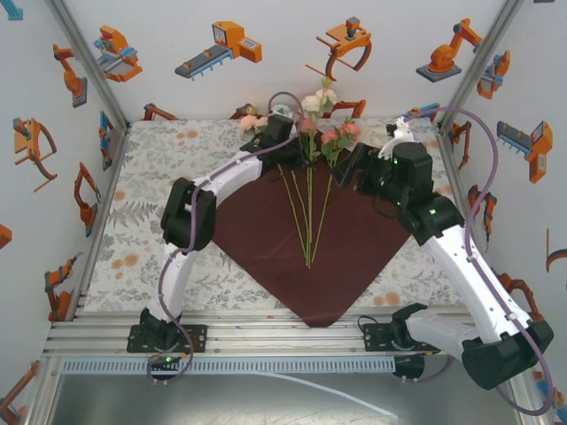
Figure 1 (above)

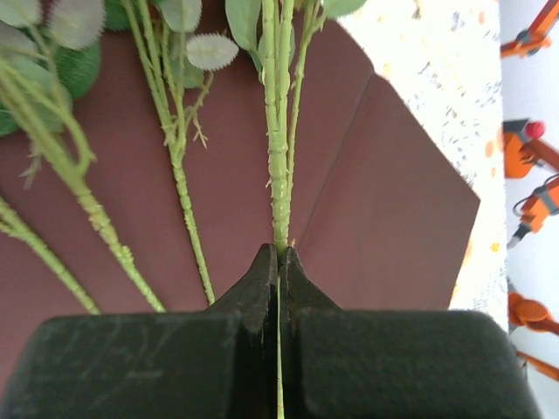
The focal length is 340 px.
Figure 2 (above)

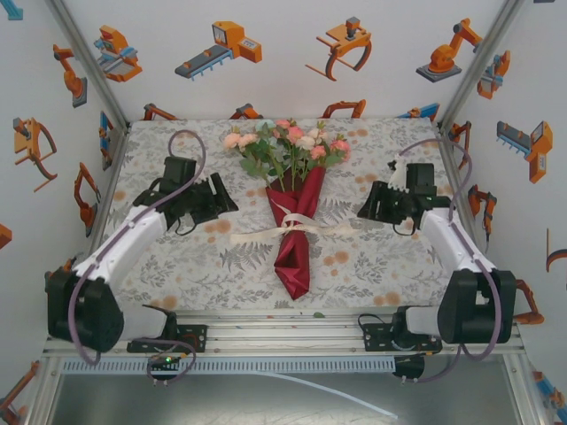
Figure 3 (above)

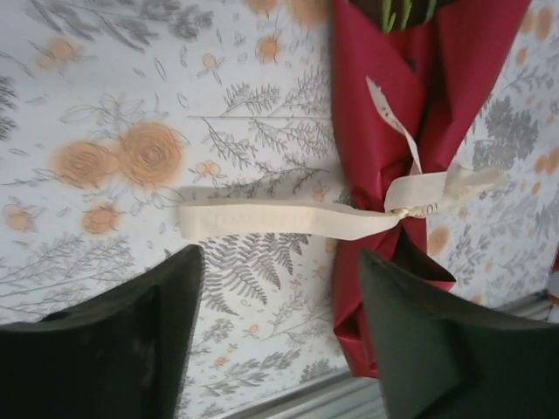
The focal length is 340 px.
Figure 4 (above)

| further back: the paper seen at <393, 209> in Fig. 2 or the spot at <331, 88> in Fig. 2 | the paper seen at <393, 209> in Fig. 2 |
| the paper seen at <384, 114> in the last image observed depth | 26.9 centimetres |
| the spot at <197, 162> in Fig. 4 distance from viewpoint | 25.7 centimetres |
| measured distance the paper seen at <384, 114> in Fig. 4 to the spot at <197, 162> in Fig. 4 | 15.0 centimetres |
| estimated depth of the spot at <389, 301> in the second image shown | 36.0 centimetres |
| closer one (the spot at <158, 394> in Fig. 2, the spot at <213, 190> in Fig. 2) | the spot at <158, 394> in Fig. 2 |
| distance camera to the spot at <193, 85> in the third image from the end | 20.5 centimetres |
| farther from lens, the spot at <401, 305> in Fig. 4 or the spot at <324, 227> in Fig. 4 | the spot at <324, 227> in Fig. 4 |
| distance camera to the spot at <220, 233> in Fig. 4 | 27.3 centimetres |
